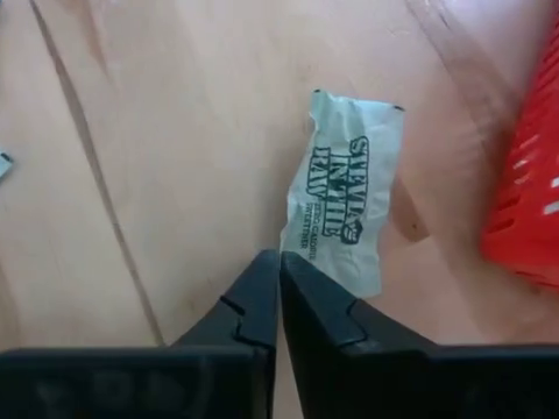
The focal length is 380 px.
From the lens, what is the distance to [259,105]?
11.9 centimetres

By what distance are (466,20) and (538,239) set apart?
0.086 metres

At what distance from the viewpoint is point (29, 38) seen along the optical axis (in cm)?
11.2

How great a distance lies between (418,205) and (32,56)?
128 millimetres

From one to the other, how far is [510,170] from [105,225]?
12.2 centimetres

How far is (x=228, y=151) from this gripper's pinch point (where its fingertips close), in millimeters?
40

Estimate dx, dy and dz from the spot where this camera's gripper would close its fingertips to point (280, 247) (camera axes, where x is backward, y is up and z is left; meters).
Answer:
(-0.001, 0.007, 0.002)

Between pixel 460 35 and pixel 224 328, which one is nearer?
pixel 224 328

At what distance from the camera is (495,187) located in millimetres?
125

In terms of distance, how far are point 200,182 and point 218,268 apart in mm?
26

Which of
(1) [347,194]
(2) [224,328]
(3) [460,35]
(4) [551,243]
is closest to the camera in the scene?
(2) [224,328]

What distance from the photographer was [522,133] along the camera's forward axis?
0.408 ft

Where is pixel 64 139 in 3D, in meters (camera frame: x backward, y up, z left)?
(-0.107, 0.021, 0.064)

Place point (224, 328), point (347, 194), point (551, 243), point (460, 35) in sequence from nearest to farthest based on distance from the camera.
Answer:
point (224, 328)
point (551, 243)
point (347, 194)
point (460, 35)

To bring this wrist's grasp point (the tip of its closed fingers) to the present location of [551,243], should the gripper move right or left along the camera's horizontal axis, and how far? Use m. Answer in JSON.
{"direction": "right", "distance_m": 0.058}

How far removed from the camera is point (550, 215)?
9.1 cm

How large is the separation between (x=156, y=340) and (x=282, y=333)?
3.4cm

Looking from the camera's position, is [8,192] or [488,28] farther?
[488,28]

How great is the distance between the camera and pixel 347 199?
0.356 ft

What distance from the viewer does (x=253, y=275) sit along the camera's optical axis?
8.8 cm

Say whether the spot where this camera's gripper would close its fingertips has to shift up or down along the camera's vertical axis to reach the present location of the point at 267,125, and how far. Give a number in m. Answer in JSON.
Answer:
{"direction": "up", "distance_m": 0.044}

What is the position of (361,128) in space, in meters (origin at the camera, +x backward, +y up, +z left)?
(-0.109, 0.023, -0.023)

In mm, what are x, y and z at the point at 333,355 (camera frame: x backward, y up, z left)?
(-63, -24, -9)

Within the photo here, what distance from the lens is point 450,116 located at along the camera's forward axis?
0.128m

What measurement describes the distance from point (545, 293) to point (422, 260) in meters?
0.038

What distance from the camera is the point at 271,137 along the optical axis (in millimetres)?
117

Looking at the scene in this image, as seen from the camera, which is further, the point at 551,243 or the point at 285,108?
the point at 285,108
